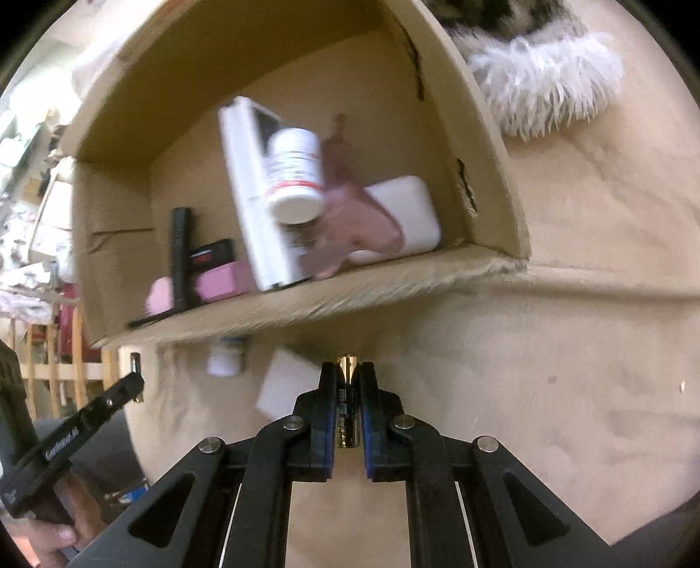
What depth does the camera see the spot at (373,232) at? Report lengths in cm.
11.5
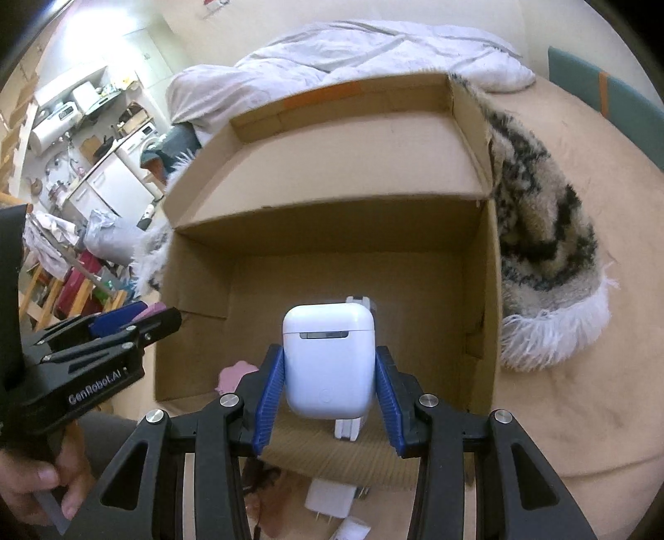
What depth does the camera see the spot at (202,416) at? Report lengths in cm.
6.6
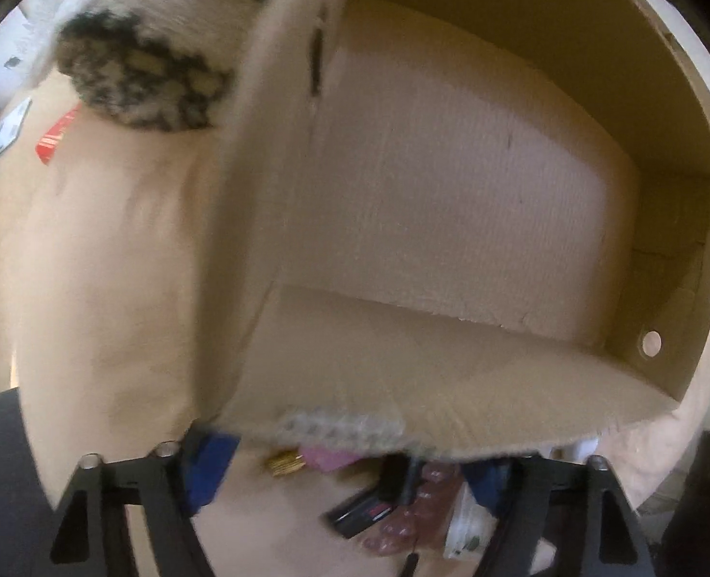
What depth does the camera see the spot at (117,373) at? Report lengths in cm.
10.0
